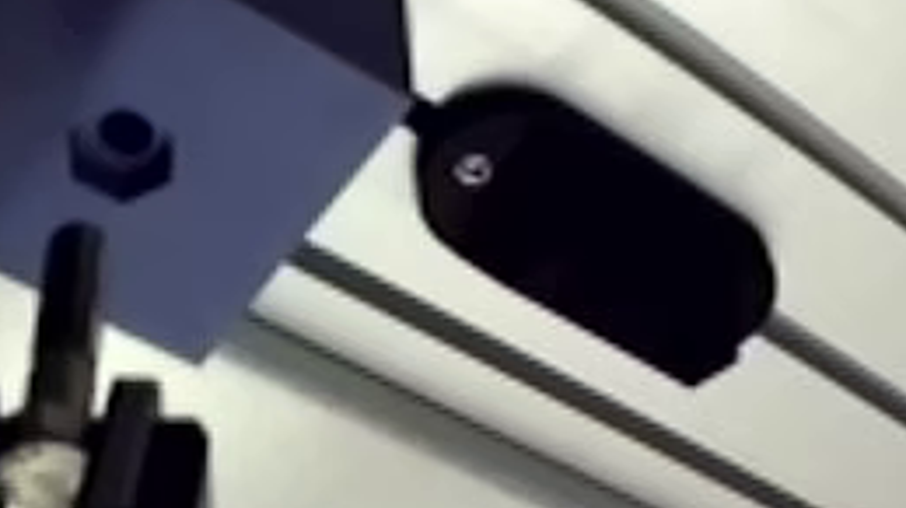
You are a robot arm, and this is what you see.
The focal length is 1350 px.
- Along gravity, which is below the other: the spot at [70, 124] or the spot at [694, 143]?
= spot at [694, 143]
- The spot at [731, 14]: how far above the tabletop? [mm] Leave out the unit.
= 0
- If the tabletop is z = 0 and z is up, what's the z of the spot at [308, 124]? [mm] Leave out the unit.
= 68
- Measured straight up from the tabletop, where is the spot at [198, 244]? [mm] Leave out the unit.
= 67
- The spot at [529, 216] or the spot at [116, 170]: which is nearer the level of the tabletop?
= spot at [529, 216]
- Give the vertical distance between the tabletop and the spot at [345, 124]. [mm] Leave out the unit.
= 68
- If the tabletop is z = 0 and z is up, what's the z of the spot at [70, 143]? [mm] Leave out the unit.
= 67
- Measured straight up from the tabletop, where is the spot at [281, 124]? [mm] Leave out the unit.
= 68
